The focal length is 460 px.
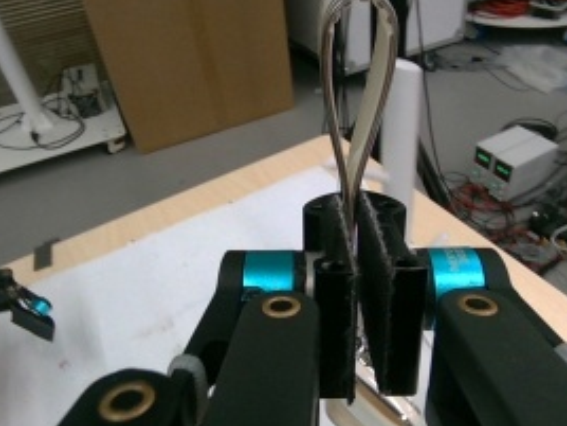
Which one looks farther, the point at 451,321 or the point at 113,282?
the point at 113,282

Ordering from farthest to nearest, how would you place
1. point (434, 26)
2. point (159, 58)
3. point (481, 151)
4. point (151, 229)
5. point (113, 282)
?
point (434, 26) > point (159, 58) > point (481, 151) > point (151, 229) > point (113, 282)

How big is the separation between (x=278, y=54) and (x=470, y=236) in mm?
1623

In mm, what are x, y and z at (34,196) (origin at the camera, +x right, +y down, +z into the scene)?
(-963, -66, 1818)

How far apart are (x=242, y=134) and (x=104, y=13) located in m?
0.685

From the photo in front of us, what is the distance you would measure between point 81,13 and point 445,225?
215.6cm

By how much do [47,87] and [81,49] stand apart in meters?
0.245

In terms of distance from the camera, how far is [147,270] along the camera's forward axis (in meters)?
0.518

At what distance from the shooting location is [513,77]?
217.2cm

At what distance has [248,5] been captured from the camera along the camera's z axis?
5.905 ft

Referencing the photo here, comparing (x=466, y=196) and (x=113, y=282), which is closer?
(x=113, y=282)

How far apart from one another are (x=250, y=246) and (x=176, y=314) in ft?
0.368

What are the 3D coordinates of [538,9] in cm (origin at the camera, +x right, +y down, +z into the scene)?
(135.3, -107.8, 237.5)

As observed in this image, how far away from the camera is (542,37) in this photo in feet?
8.154

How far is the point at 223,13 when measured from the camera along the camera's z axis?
5.838 ft

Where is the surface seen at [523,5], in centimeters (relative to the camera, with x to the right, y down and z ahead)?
(129.5, -111.9, 241.8)

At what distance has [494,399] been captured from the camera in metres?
0.051

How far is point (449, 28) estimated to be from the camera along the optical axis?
2.336 meters

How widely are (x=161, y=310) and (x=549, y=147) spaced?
1.403 metres

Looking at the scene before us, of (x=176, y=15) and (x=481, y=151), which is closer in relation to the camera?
(x=481, y=151)

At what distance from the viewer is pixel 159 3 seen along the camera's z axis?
5.494 ft

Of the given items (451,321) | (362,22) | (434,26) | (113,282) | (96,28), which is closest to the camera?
(451,321)

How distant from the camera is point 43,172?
1.939m
